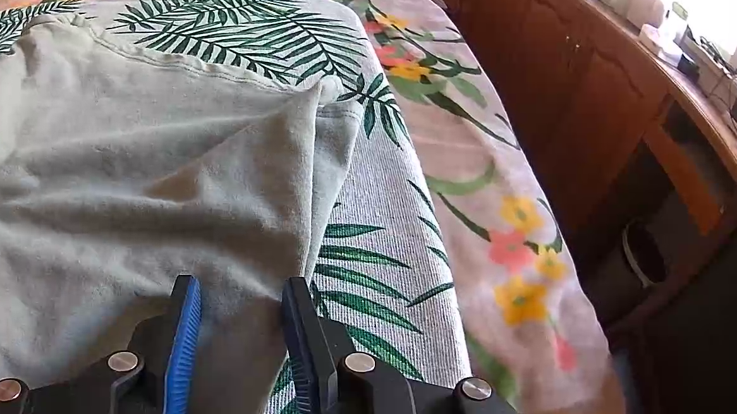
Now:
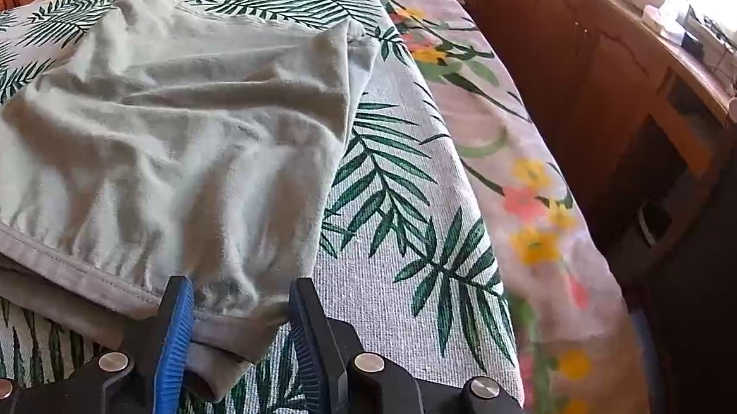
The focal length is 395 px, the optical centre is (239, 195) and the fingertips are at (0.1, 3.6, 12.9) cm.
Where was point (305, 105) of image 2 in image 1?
[242, 248]
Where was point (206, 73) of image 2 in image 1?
[106, 170]
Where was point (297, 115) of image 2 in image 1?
[227, 268]
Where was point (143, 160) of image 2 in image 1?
out of view
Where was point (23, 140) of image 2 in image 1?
out of view
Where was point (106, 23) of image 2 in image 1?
out of view
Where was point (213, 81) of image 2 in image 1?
[110, 189]
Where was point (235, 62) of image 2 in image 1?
[147, 151]
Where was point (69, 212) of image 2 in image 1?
out of view
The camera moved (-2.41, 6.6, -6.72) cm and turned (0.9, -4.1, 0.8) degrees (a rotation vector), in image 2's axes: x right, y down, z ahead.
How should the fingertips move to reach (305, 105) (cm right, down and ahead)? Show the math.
In image 1: (242, 248)
Lens distortion: small
Without the rotation = (242, 248) rotated by (-0.9, 4.1, -0.8) degrees = (271, 254)
Shift in y = 254 − 105 = 149 px
Pixels from centre = 254 − 195 = 59 px
Depth = (focal length × move down − pixels from centre × move ahead) ÷ shift = (395 × 6.6 − 59 × (-6.72)) ÷ 149 = (2607 − (-396.48)) ÷ 149 = 3003.48 ÷ 149 = 20.2 cm
Right of the camera ≈ 3.5 cm
Down from the camera ≈ -4.7 cm
Offset = (right, down, depth) − fingertips = (3.5, -4.7, 20.2) − (0.1, 3.6, 12.9) = (3.4, -8.3, 7.3) cm
Would closing now pinch that exact spot? no
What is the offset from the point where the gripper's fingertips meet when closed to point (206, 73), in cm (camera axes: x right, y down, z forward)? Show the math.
In image 1: (106, 170)
Lens distortion: small
Without the rotation = (106, 170) rotated by (-0.9, 4.1, -0.8) degrees = (137, 178)
Shift in y = 178 − 73 = 105 px
Pixels from centre = 178 − 195 = -17 px
Depth = (focal length × move down − pixels from centre × move ahead) ÷ shift = (395 × 6.6 − (-17) × (-6.72)) ÷ 105 = (2607 − 114.24) ÷ 105 = 2492.76 ÷ 105 = 23.7 cm
Right of the camera ≈ -2.1 cm
Down from the camera ≈ -7.6 cm
Offset = (right, down, depth) − fingertips = (-2.1, -7.6, 23.7) − (0.1, 3.6, 12.9) = (-2.2, -11.2, 10.8) cm
Would closing now pinch that exact spot? no
